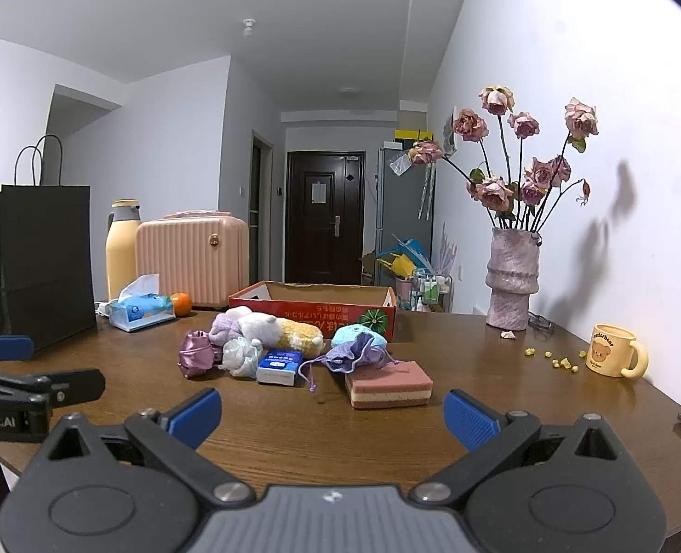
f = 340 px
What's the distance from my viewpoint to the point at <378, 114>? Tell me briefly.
The distance from the camera to the point at <378, 114> is 4494 mm.
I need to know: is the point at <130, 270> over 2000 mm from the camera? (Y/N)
N.
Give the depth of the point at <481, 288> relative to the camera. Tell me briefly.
The distance from the camera to the point at <481, 288> is 1627 mm.
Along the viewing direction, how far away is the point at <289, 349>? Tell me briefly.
The distance between the lens and the point at <289, 349> is 513 mm.
